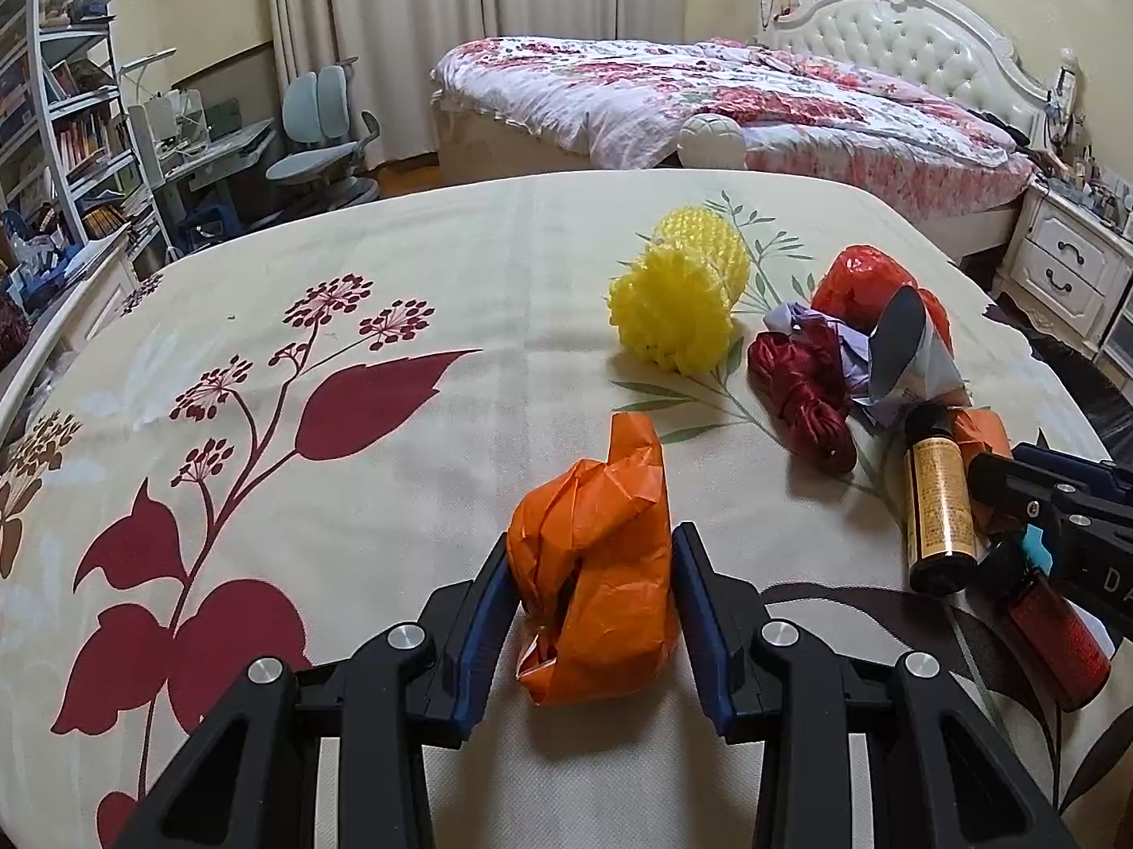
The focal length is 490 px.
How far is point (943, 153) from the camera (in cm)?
83.1
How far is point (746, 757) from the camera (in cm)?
9.9
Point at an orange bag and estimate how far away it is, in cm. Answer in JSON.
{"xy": [587, 543], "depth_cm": 10.0}
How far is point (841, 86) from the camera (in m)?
1.302
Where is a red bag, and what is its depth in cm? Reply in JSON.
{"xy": [865, 277], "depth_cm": 18.2}
